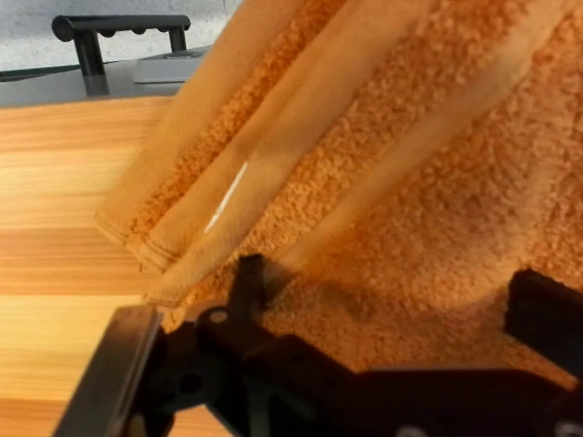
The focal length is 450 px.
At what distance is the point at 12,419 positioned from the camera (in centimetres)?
22.9

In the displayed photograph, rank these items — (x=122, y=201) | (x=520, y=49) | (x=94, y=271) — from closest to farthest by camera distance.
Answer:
1. (x=520, y=49)
2. (x=122, y=201)
3. (x=94, y=271)

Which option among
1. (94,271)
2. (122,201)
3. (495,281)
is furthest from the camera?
(94,271)

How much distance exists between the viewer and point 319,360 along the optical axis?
89 mm

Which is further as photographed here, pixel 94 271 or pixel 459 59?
pixel 94 271

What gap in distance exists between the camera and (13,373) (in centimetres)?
21.5

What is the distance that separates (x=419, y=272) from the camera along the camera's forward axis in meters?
0.141

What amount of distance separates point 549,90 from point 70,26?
284 mm

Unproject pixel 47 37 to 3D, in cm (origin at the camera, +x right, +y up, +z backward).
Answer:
(-39.6, 29.5, -74.7)

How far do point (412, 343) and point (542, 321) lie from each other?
41 mm

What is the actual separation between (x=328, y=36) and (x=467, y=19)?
3.8 cm

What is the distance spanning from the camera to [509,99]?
12.0 cm

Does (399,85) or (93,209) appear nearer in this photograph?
(399,85)

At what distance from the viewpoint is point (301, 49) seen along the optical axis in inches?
5.21

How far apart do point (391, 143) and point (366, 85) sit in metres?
0.018

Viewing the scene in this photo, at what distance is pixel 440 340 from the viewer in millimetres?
148

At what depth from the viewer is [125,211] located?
160 millimetres

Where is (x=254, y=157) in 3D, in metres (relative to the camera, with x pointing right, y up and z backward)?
(-0.012, 0.019, -0.141)

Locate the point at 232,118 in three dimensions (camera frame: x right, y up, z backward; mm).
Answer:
(-18, 31, -141)

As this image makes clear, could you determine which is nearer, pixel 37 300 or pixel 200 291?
pixel 200 291

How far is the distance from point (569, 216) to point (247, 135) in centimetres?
10.0

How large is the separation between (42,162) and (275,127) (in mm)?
87

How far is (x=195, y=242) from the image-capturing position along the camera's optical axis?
15.4 centimetres
